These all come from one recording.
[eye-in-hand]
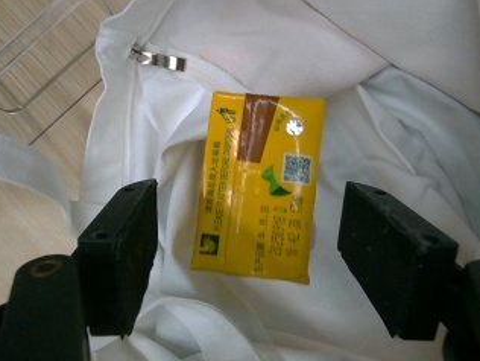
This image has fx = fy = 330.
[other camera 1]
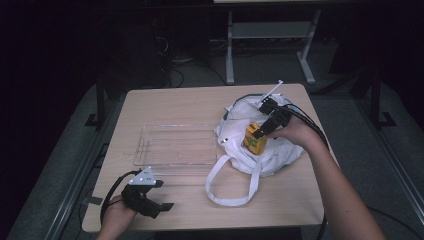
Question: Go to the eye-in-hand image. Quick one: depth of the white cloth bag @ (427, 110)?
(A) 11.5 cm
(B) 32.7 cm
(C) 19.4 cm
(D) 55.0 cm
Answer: C

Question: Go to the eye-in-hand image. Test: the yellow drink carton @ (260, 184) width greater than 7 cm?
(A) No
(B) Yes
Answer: A

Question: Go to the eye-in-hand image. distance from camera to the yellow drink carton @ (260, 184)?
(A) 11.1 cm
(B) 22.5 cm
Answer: A

